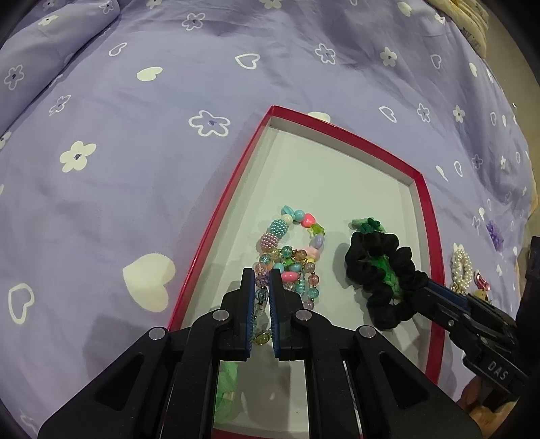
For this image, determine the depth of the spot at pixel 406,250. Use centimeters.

approx. 13.6 centimeters

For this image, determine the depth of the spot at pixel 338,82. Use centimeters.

approx. 26.0 centimeters

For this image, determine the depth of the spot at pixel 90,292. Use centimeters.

approx. 10.1 centimeters

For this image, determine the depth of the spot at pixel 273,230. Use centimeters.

approx. 15.5 centimeters

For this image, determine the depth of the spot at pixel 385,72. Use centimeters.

approx. 26.7 centimeters

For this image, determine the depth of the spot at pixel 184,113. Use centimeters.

approx. 18.6 centimeters

